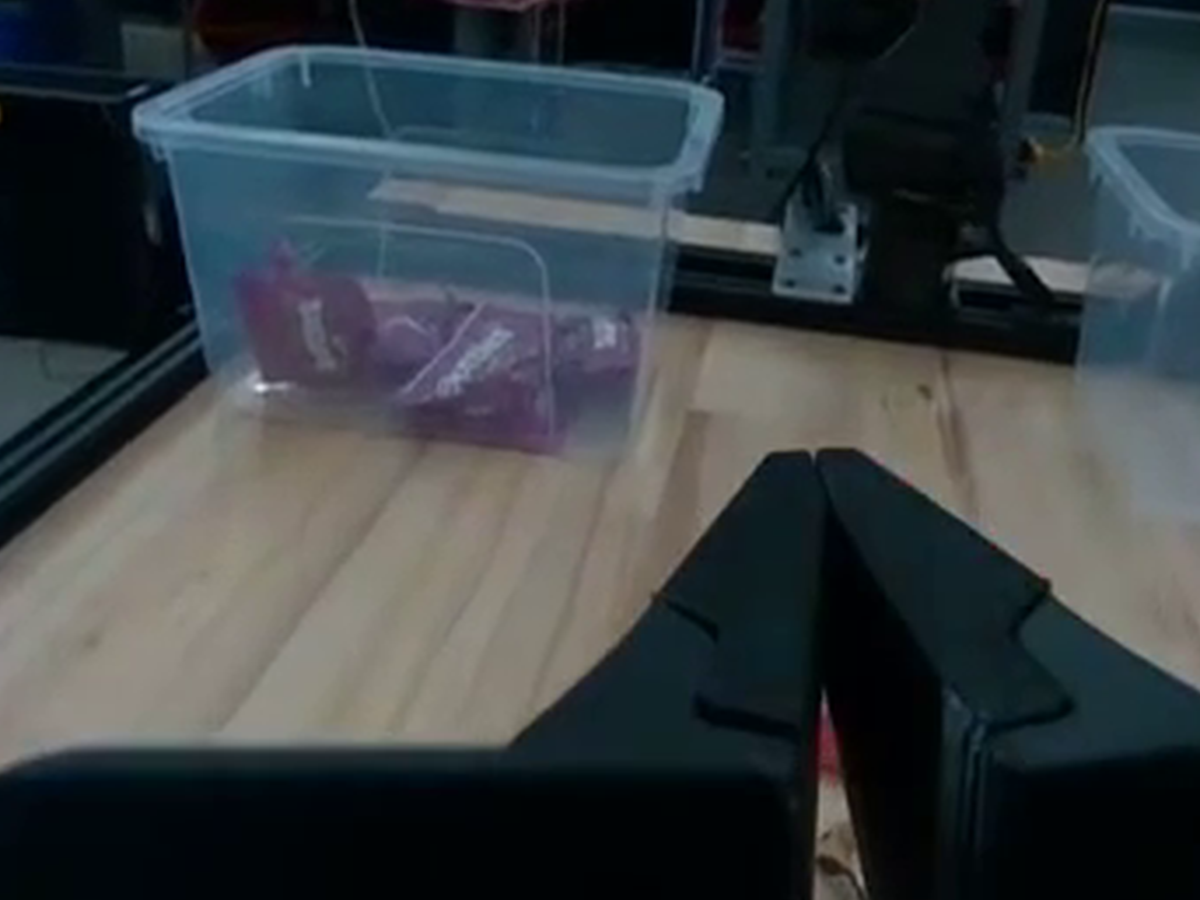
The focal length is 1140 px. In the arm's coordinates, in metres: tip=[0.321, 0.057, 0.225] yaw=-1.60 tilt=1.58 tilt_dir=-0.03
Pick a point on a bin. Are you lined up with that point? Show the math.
Bin: pixel (428, 197)
Going straight down, the gripper lands: below the picture
Offset right in the picture: about -0.122 m
Offset up in the picture: about 0.384 m
Picture right, in the arm's axes = (cos(yaw), sin(yaw)) = (cos(-1.60), sin(-1.60)) = (-0.029, -1.000)
Picture up, in the arm's axes = (-sin(yaw), cos(yaw)) = (1.000, -0.029)
Move = offset right * picture right + offset up * picture up = -0.122 * (-0.029, -1.000) + 0.384 * (1.000, -0.029) = (0.388, 0.111) m
Goal = tip + move = (0.321, 0.057) + (0.388, 0.111) = (0.709, 0.168) m
Length of the move = sqrt(0.388^2 + 0.111^2) = 0.404 m
Lined up (within 0.02 m)? 0.404 >= 0.02, so no
